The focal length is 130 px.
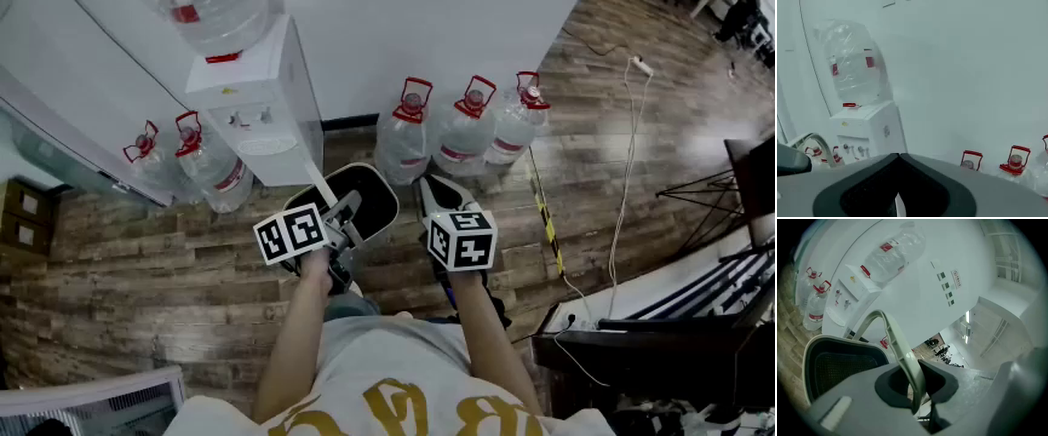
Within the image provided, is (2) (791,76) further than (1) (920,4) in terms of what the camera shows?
Yes

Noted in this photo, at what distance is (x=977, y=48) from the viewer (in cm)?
61.5

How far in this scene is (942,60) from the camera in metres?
0.679

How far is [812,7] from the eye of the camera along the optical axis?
71.9 cm

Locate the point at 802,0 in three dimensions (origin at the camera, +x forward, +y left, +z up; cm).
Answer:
(70.9, 94.6, 89.8)

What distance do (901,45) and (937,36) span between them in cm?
20.4

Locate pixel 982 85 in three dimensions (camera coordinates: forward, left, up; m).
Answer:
(0.673, -0.379, 0.115)

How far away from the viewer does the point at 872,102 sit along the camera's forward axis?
70.0 cm

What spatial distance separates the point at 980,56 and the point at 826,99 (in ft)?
3.686

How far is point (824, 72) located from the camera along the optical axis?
87.6 cm

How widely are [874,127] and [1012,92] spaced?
2.425 ft

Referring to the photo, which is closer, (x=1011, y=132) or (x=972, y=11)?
(x=972, y=11)

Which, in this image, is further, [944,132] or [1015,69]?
[944,132]

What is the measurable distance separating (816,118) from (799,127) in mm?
173

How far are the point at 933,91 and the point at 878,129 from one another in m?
0.363

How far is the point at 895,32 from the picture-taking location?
0.679 meters

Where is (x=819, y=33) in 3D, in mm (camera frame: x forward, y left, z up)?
(502, 449, 354)

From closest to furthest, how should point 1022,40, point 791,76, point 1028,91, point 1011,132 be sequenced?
point 1022,40 < point 1028,91 < point 1011,132 < point 791,76

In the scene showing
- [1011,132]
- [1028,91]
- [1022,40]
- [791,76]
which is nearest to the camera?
[1022,40]

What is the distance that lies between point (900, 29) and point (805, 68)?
0.860m

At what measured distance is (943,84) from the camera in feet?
2.369

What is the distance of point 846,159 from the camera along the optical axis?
0.688m

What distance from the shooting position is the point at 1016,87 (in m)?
0.631
